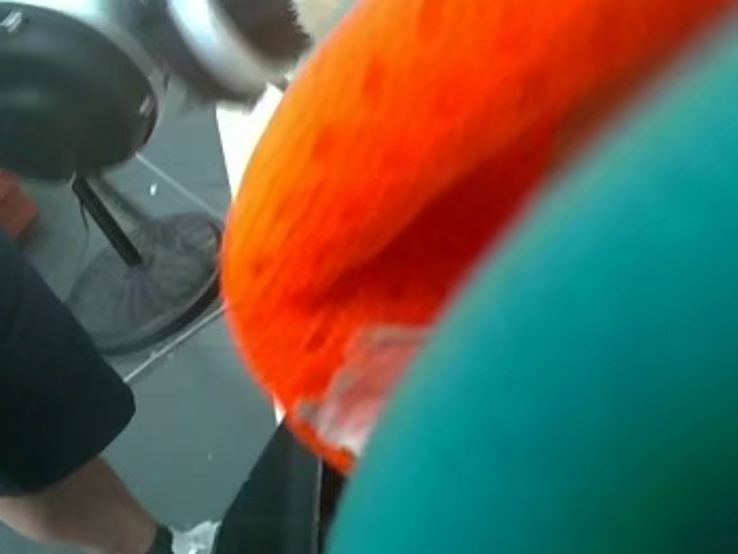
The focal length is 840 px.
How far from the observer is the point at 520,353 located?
0.186 feet

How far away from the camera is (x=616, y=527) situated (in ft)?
0.186

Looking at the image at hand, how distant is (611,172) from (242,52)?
7.77 inches

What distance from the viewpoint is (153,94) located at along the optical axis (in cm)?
24.8

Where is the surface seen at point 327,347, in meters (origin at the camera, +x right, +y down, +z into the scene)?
(-0.003, 0.006, 0.067)

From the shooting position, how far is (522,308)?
0.057m

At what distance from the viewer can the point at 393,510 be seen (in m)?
0.061

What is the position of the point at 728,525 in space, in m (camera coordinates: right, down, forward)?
(0.025, 0.017, 0.058)

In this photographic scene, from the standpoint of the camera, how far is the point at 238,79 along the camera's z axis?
0.243 m

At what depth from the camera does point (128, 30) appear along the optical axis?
236 millimetres

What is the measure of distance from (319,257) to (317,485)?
0.065ft

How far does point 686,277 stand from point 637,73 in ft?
0.056

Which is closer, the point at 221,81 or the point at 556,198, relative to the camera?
the point at 556,198

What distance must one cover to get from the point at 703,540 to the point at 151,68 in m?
0.218

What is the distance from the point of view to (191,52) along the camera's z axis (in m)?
0.239

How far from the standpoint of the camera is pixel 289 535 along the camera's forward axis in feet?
0.221

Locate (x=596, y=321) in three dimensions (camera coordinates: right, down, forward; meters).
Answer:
(0.015, 0.003, 0.055)

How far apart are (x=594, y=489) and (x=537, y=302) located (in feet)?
0.044

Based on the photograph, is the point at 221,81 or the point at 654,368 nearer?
the point at 654,368

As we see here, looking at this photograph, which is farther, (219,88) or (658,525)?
(219,88)
